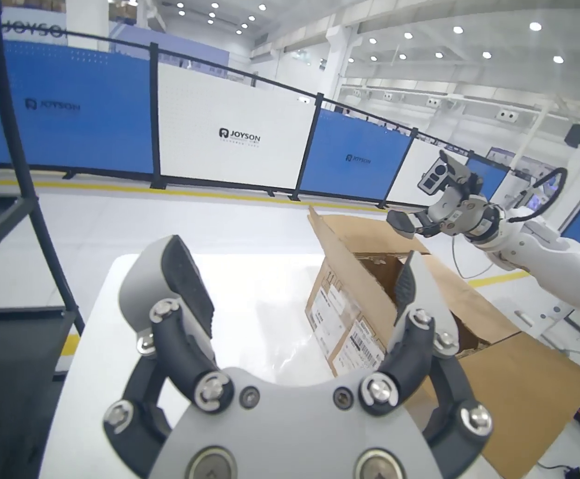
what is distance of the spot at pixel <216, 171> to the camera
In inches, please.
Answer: 92.0 in
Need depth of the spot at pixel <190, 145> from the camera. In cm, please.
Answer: 212.7 cm
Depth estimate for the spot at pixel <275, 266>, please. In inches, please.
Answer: 24.1 in
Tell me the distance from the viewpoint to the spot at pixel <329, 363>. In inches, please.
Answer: 15.3 in
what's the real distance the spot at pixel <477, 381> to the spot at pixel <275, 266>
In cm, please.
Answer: 46.5 cm
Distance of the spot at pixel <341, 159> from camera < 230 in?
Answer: yes
